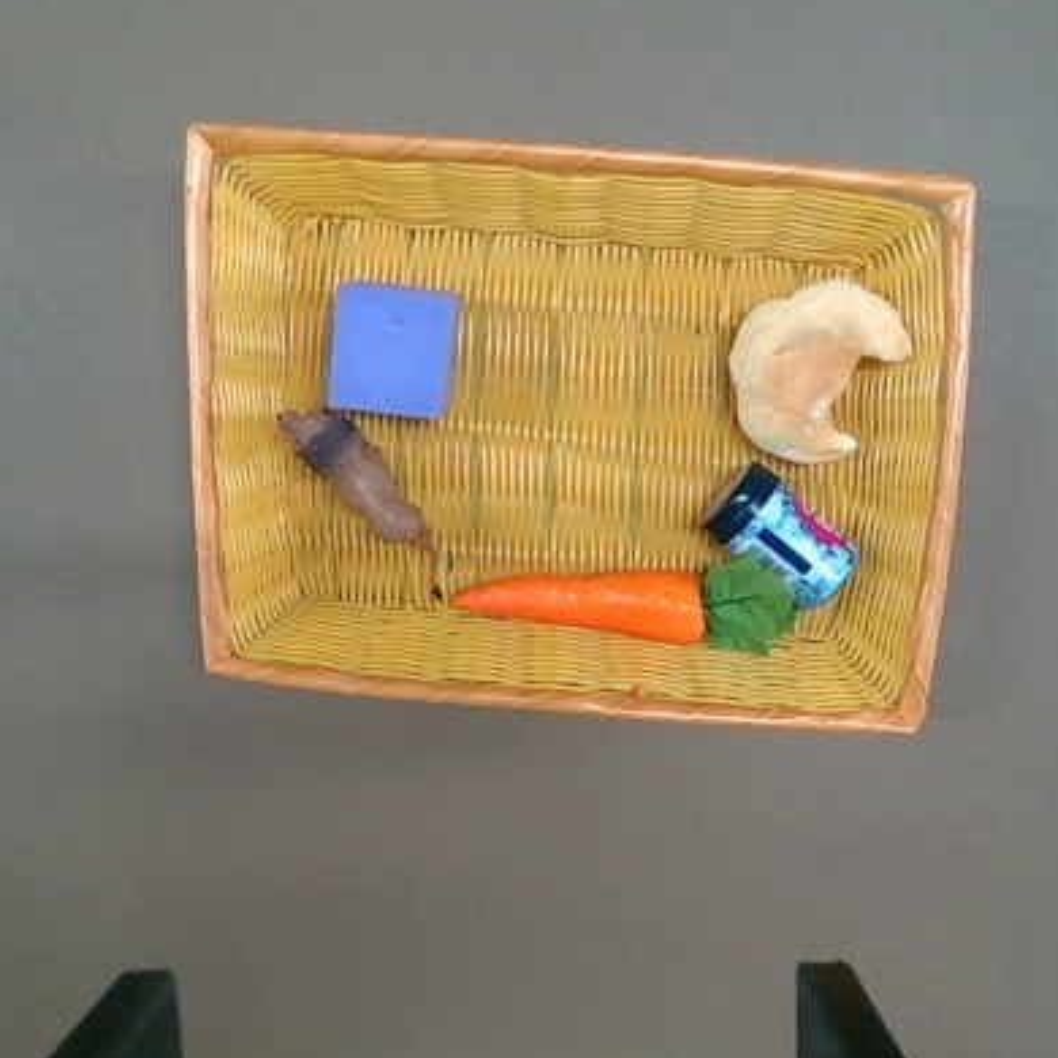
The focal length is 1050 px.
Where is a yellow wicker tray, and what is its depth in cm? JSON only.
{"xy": [606, 269], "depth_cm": 58.2}
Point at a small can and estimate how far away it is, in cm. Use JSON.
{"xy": [758, 519], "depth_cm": 56.2}
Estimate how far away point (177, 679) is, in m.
0.64
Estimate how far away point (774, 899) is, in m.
0.65
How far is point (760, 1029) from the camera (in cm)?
66.6
